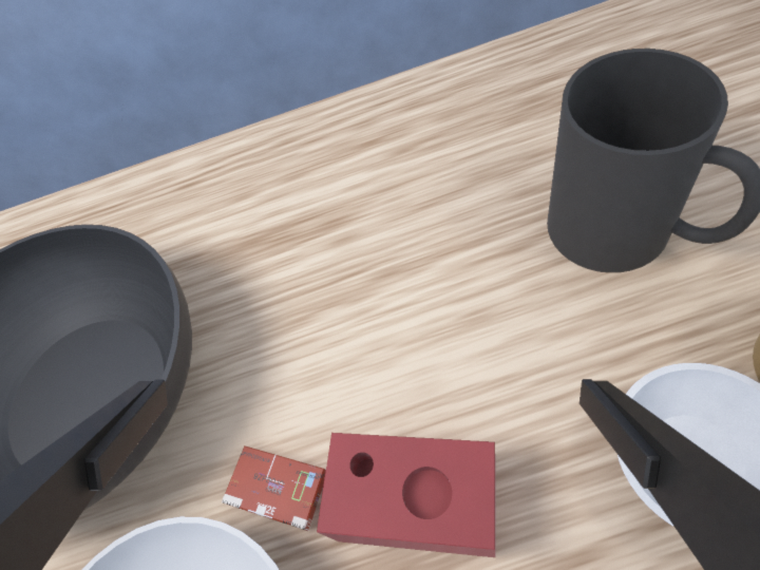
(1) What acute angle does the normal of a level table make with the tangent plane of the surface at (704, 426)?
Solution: ~90°.
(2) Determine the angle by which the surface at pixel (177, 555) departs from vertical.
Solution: ~43°.
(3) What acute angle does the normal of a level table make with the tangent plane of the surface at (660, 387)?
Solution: ~29°.
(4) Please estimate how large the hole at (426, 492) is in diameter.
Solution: ~26 millimetres.
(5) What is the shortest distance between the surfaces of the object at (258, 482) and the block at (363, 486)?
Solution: ~12 millimetres.
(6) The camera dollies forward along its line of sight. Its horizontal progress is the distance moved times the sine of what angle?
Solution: ~33°.
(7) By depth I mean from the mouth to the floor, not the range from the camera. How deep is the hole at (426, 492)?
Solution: ~8 millimetres.
